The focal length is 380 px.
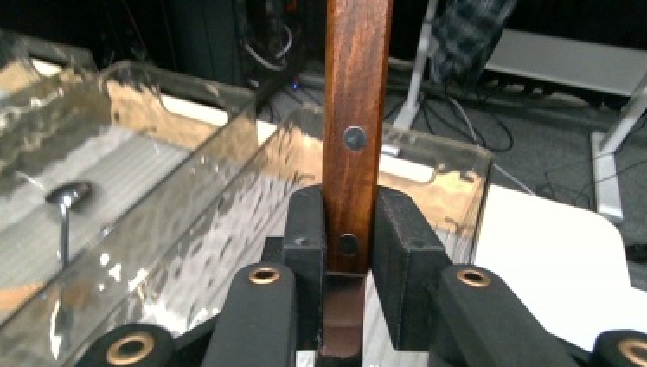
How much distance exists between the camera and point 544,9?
61.47 inches

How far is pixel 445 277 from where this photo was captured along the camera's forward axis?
70 mm

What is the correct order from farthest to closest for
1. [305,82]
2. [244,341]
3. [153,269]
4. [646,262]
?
[305,82], [646,262], [153,269], [244,341]

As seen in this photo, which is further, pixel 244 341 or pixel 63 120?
pixel 63 120

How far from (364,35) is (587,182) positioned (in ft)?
5.213

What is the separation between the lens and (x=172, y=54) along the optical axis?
1.417 m

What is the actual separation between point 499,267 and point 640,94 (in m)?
1.401

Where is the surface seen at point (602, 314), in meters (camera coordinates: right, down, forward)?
(0.192, 0.090, 0.263)

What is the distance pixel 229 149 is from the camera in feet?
0.984

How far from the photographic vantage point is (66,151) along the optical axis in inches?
13.01

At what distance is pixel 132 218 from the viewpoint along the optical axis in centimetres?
22.1

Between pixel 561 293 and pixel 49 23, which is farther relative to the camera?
pixel 49 23

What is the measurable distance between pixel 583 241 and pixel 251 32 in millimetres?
1395

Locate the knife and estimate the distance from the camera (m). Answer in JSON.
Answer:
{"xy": [358, 111], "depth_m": 0.086}

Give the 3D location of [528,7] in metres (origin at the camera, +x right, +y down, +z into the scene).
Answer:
(0.837, -0.718, 1.570)

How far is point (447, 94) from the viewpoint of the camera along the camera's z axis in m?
1.705

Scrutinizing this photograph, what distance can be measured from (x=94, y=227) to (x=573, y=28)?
6.183 feet

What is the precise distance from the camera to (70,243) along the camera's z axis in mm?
289
